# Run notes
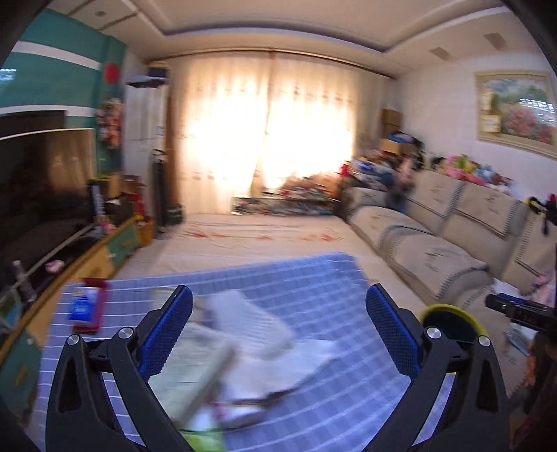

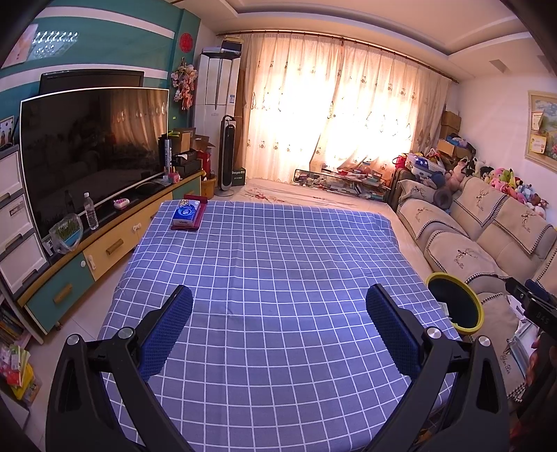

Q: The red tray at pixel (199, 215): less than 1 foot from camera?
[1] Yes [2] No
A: 2
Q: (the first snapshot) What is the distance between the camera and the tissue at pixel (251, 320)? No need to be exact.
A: 1 foot.
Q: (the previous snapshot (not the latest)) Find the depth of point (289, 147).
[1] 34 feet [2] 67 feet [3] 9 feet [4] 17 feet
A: 3
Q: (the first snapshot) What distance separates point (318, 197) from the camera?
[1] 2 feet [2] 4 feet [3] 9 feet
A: 3
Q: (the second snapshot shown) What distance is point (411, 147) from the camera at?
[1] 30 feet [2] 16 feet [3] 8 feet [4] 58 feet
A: 3
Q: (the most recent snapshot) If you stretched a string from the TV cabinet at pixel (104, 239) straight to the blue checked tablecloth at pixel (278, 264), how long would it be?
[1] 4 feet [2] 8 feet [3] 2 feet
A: 1
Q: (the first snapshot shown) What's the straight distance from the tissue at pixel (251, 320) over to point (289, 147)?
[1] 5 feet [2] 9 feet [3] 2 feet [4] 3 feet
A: 2
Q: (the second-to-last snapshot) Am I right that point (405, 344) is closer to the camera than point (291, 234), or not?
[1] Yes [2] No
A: 1
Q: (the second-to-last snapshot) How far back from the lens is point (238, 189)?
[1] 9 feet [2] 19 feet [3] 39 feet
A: 1
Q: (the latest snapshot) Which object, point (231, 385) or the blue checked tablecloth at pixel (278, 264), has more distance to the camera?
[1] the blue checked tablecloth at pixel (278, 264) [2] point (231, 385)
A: 1
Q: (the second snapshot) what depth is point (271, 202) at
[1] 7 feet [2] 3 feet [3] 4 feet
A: 1
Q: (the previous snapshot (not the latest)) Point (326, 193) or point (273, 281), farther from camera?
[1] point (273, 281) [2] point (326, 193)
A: 2
